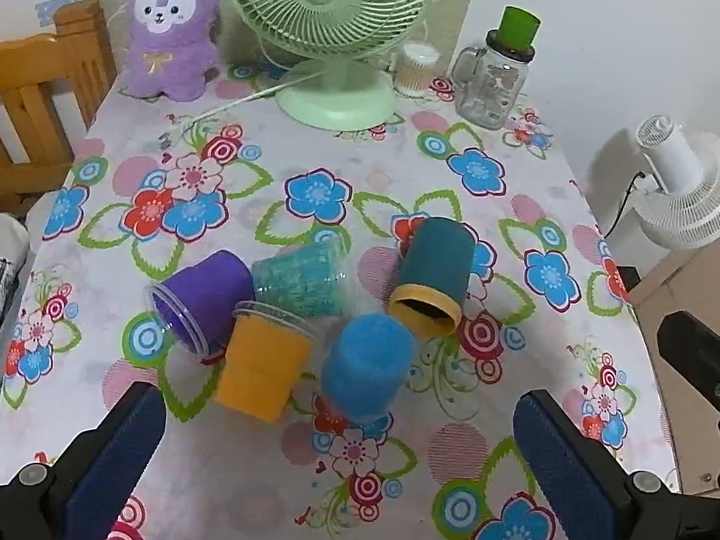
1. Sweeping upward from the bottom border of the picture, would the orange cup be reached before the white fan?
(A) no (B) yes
(B) yes
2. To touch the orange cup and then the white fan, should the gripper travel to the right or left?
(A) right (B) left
(A) right
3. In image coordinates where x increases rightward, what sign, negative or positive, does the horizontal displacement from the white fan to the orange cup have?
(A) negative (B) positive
(A) negative
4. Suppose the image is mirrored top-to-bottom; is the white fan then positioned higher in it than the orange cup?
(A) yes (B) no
(B) no
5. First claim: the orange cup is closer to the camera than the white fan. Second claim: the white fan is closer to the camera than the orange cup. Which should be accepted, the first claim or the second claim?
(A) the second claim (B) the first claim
(B) the first claim
